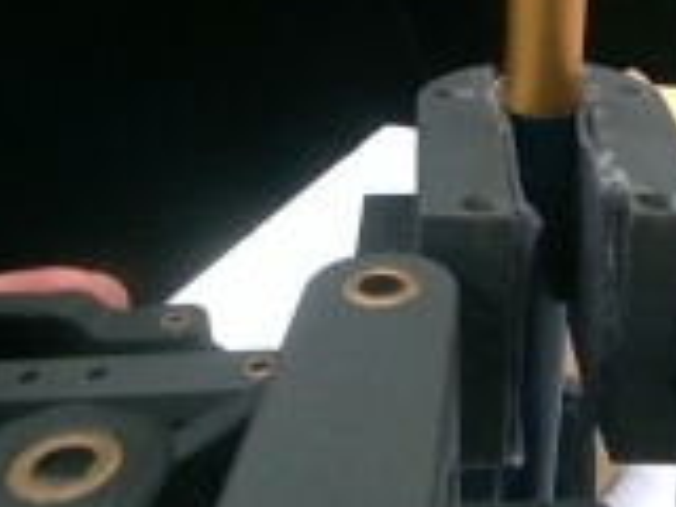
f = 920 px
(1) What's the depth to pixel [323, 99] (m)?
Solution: 1.42 m
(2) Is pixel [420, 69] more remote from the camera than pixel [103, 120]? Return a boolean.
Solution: true
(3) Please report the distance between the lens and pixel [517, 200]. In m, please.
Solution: 0.08 m
